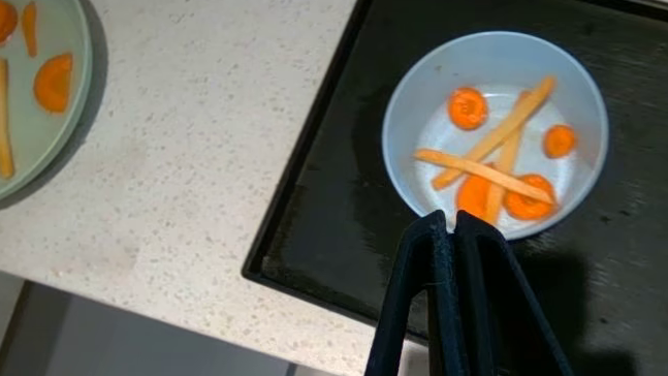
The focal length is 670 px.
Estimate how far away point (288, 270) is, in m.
0.417
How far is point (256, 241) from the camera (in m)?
0.411
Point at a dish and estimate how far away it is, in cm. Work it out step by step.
Pixel: (496, 63)
Edge pixels: (387, 107), (606, 156)
Span in the image = sqrt((606 - 387)^2 + (156 - 107)^2) = 224 px
True span: about 12.2 cm
Depth = focal length * true span / span in the image = 670 * 12.2 / 224 = 36.5 cm
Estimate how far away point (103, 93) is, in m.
0.472
